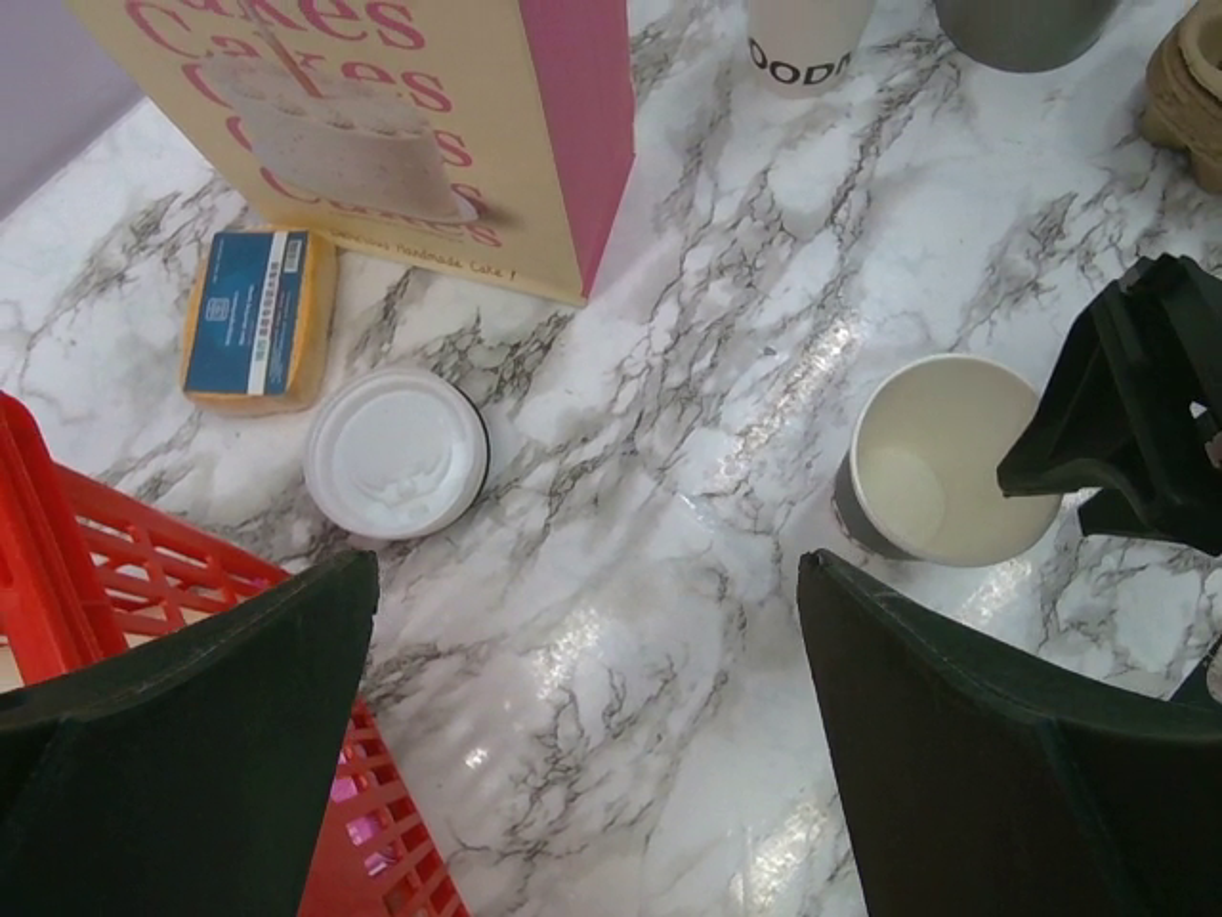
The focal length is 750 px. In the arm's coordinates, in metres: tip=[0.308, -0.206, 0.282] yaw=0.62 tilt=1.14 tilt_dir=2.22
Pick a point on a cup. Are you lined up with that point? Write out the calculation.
Cup: at (951, 459)
Spot straight below the gripper: (639, 628)
Gap right in the image ≈ 0.157 m
Gap up in the image ≈ 0.079 m
Image right, in the arm's axes = (cos(yaw), sin(yaw)) = (cos(0.62), sin(0.62)) = (0.814, 0.581)
Image up, in the arm's axes = (-sin(yaw), cos(yaw)) = (-0.581, 0.814)
Move = gap right × image right + gap up × image up = 0.157 × (0.814, 0.581) + 0.079 × (-0.581, 0.814) = (0.082, 0.156) m
Target = tip + move = (0.308, -0.206) + (0.082, 0.156) = (0.390, -0.050) m
Length of the move = √(0.082² + 0.156²) = 0.176 m
Lined up (within 0.02 m)? 0.176 ≥ 0.02, so no
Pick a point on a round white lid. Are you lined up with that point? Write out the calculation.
Round white lid: at (396, 453)
Spot straight below the gripper: (639, 628)
Gap right in the image ≈ -0.129 m
Gap up in the image ≈ 0.090 m
Image right, in the arm's axes = (cos(yaw), sin(yaw)) = (cos(0.62), sin(0.62)) = (0.814, 0.581)
Image up, in the arm's axes = (-sin(yaw), cos(yaw)) = (-0.581, 0.814)
Move = gap right × image right + gap up × image up = -0.129 × (0.814, 0.581) + 0.090 × (-0.581, 0.814) = (-0.157, -0.002) m
Target = tip + move = (0.308, -0.206) + (-0.157, -0.002) = (0.151, -0.208) m
Length of the move = √((-0.157)² + (-0.002)²) = 0.157 m
Lined up (within 0.02 m)? 0.157 ≥ 0.02, so no
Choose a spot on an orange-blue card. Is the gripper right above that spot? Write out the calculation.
Orange-blue card: at (258, 316)
Spot straight below the gripper: (639, 628)
Gap right in the image ≈ -0.215 m
Gap up in the image ≈ 0.173 m
Image right, in the arm's axes = (cos(yaw), sin(yaw)) = (cos(0.62), sin(0.62)) = (0.814, 0.581)
Image up, in the arm's axes = (-sin(yaw), cos(yaw)) = (-0.581, 0.814)
Move = gap right × image right + gap up × image up = -0.215 × (0.814, 0.581) + 0.173 × (-0.581, 0.814) = (-0.276, 0.016) m
Target = tip + move = (0.308, -0.206) + (-0.276, 0.016) = (0.032, -0.190) m
Length of the move = √((-0.276)² + 0.016²) = 0.276 m
Lined up (within 0.02 m)? 0.276 ≥ 0.02, so no
